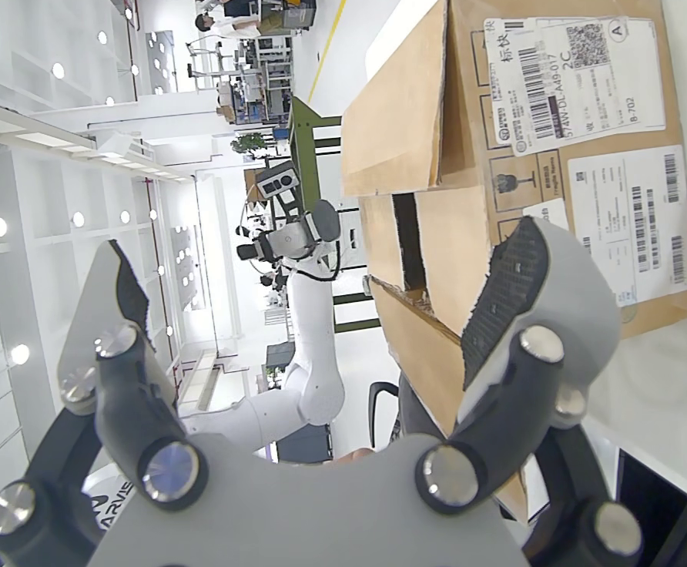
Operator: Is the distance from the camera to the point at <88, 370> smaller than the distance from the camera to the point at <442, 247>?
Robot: yes
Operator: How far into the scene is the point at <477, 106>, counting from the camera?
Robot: It's about 20.3 cm away.
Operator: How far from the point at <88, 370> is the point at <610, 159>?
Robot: Approximately 29.0 cm.
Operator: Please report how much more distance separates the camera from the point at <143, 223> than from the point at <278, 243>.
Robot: Just about 650.6 cm.
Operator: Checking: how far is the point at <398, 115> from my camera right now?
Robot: The camera is 27.8 cm from the point at <398, 115>.
